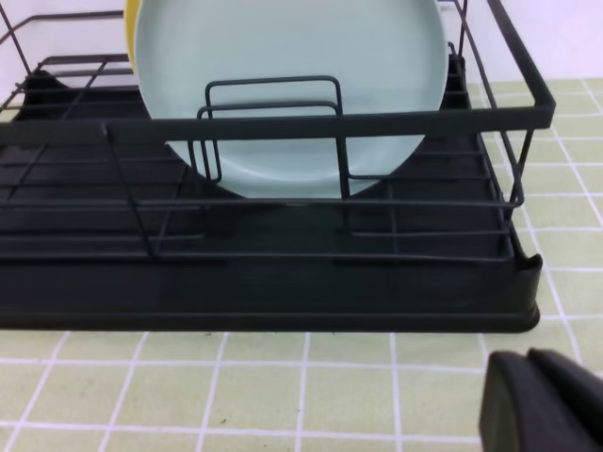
Could you estimate how far the plate at pixel (293,85) is from the camera? Round it.
0.38 m
distance camera point (66,425)
Round it.
0.31 m
farther from camera: the green table at pixel (236,396) than point (228,104)?
Nope
Which one is more distant from the lens: point (228,92) or point (249,427)?
Point (228,92)
Is it more than 0.1 m from the camera to point (268,123)?
Yep
